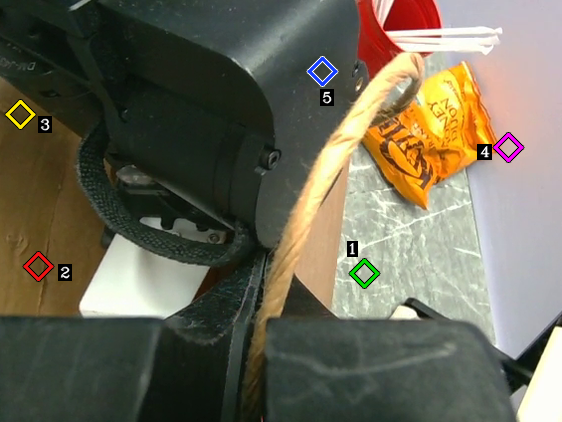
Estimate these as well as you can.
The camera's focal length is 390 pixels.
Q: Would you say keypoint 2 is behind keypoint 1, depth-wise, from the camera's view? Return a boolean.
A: False
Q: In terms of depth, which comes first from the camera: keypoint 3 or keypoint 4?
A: Keypoint 3
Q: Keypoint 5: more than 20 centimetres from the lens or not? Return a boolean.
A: False
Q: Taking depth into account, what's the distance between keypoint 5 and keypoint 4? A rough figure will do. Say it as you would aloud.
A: Sixty-four centimetres
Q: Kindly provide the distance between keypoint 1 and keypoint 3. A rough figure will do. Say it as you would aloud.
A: Forty-five centimetres
